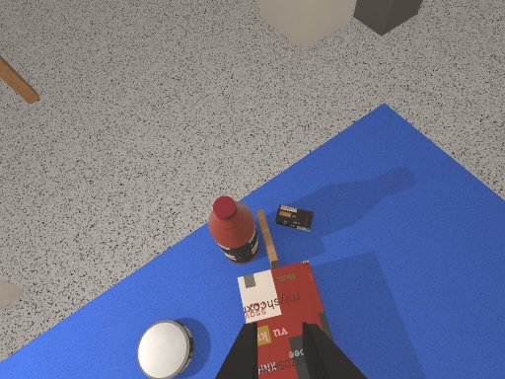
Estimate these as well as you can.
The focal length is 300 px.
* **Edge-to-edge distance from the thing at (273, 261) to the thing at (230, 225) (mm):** 8
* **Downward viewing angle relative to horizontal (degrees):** 64
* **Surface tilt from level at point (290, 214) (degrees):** 0
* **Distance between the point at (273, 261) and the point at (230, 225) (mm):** 120
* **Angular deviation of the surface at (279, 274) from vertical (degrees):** 90
